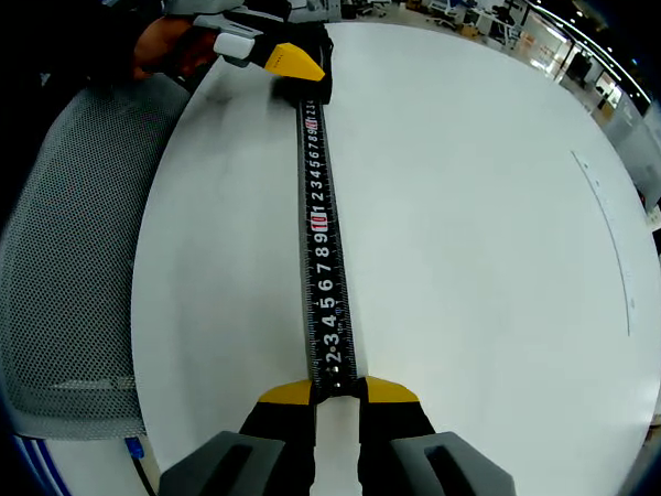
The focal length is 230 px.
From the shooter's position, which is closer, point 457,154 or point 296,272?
point 296,272

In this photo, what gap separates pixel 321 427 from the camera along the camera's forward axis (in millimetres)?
112

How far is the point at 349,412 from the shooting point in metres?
0.115

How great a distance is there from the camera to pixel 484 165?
0.174 m

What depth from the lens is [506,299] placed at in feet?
0.437

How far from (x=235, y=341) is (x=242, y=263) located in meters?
0.052

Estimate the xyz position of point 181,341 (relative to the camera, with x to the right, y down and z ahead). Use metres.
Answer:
(-0.109, 0.065, 0.133)

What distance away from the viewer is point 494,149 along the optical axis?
183 millimetres

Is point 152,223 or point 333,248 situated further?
point 152,223

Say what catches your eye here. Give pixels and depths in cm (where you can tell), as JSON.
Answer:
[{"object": "numbered blade", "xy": [320, 237], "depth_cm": 13.7}, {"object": "grey mesh chair", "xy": [73, 260]}]

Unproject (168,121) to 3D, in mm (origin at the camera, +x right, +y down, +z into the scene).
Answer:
(-227, -180, 232)

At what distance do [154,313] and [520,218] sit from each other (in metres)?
0.317

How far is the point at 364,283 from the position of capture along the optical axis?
143mm

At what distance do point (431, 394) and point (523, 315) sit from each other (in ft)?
0.313

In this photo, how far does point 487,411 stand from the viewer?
106 mm

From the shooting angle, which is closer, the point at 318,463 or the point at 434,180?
the point at 318,463

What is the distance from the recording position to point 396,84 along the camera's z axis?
0.220 metres

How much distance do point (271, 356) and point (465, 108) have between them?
314 mm
